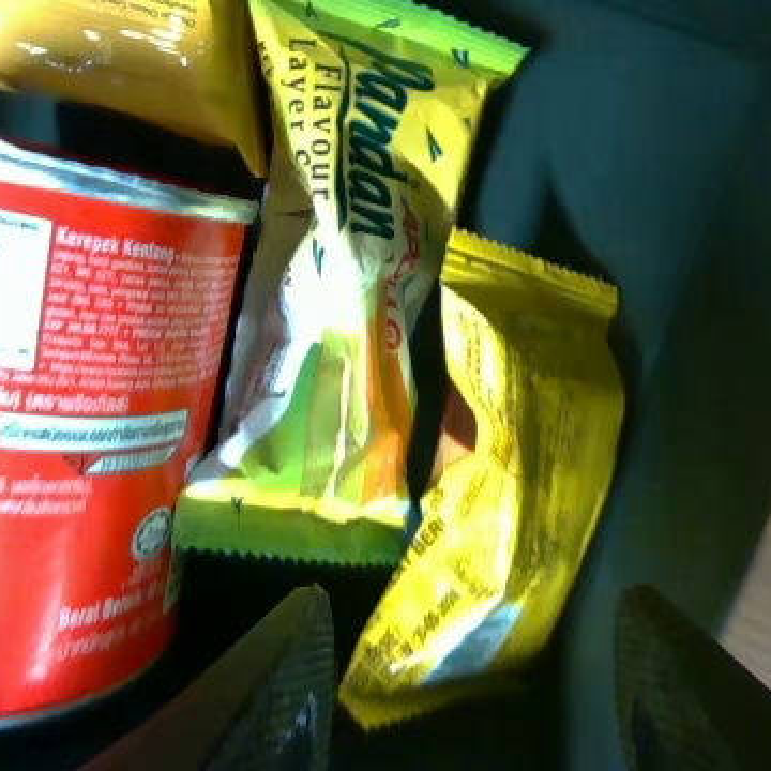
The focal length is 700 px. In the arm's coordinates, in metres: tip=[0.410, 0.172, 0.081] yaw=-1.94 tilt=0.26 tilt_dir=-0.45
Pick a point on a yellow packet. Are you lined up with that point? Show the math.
Yellow packet: at (467, 609)
Where the gripper would land: (460, 513)
Error right in the picture ≈ 0.002 m
Error up in the picture ≈ -0.021 m
Picture right, in the arm's axes = (cos(yaw), sin(yaw)) = (cos(-1.94), sin(-1.94)) = (-0.361, -0.933)
Picture up, in the arm's axes = (-sin(yaw), cos(yaw)) = (0.933, -0.361)
Move = error right * picture right + error up * picture up = 0.002 * (-0.361, -0.933) + (-0.021) * (0.933, -0.361) = (-0.020, 0.006) m
New position = tip + move = (0.410, 0.172) + (-0.020, 0.006) = (0.390, 0.178) m
Distance to move = sqrt((-0.020)^2 + 0.006^2) = 0.021 m
Lined up (within 0.02 m)? 0.021 >= 0.02, so no
